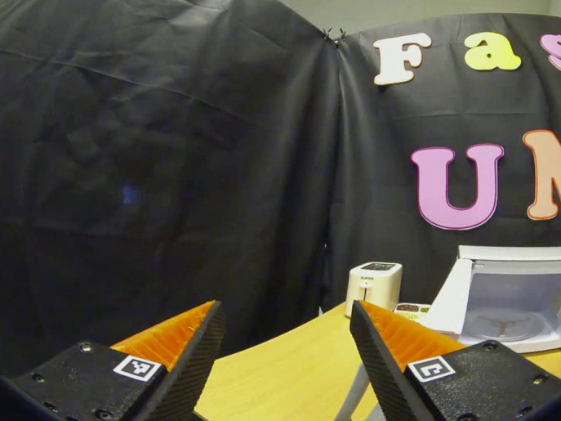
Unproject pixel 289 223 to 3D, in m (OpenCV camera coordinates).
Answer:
(0.027, 0.045, 0.787)

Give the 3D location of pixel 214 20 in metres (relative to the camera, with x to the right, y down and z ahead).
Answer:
(-0.204, -0.627, 0.558)

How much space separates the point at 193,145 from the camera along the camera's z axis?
0.557 meters

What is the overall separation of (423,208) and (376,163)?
253 millimetres

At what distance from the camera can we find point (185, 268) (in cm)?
54.6

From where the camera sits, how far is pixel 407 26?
813mm

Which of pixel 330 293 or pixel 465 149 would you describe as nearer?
pixel 465 149

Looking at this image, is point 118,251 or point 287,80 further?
point 287,80

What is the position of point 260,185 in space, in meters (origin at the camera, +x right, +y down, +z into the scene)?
(-0.053, -0.077, 0.701)

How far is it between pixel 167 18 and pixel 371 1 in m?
1.141

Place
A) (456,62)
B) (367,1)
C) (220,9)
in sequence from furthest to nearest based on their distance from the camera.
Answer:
(367,1) → (456,62) → (220,9)

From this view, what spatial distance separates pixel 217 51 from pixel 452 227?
2.972 feet

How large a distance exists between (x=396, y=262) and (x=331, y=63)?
3.311ft

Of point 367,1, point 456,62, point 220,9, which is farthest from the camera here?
point 367,1

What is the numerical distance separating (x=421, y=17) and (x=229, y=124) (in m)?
1.148

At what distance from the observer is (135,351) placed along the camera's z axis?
0.264ft

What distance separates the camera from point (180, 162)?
53.6 centimetres

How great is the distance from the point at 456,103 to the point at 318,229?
0.701 meters

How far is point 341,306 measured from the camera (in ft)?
2.435

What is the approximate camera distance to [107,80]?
39.3 centimetres

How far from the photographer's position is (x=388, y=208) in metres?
0.834

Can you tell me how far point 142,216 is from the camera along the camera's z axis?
0.478 m

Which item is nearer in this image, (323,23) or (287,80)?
(287,80)
